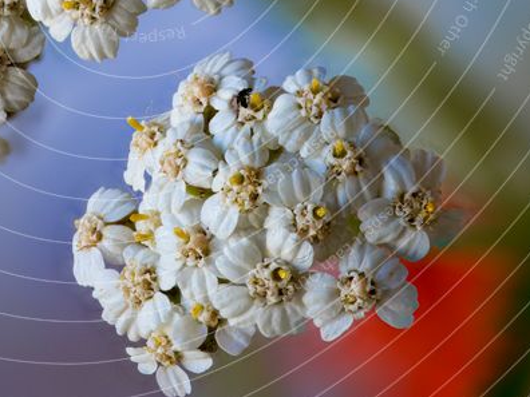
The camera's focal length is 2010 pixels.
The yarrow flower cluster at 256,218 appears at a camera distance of 9.1 centimeters.
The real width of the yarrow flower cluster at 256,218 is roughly 1.7 centimeters.
